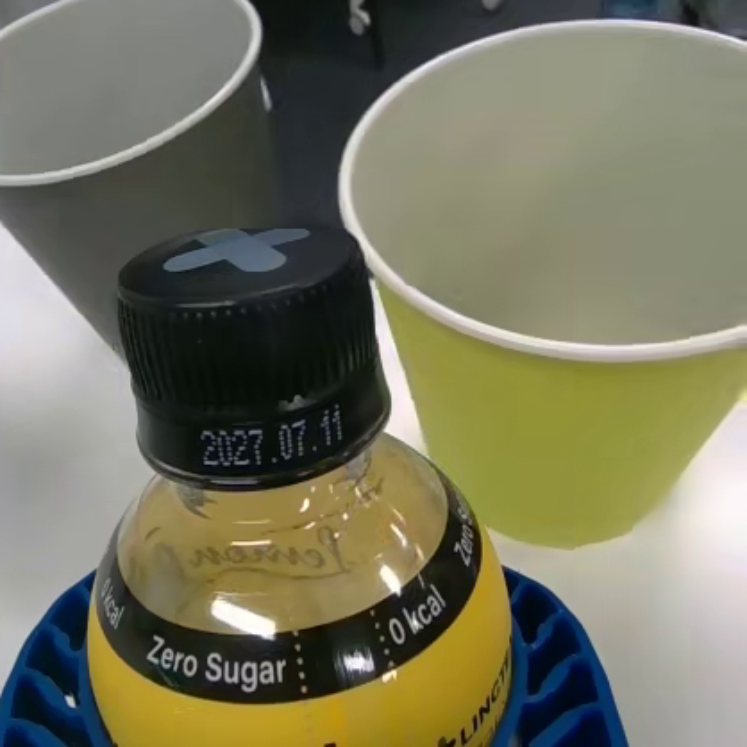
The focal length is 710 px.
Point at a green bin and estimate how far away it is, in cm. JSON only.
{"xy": [569, 360], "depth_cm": 23.8}
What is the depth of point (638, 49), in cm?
33.2
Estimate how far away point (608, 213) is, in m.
0.39
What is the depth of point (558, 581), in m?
0.41
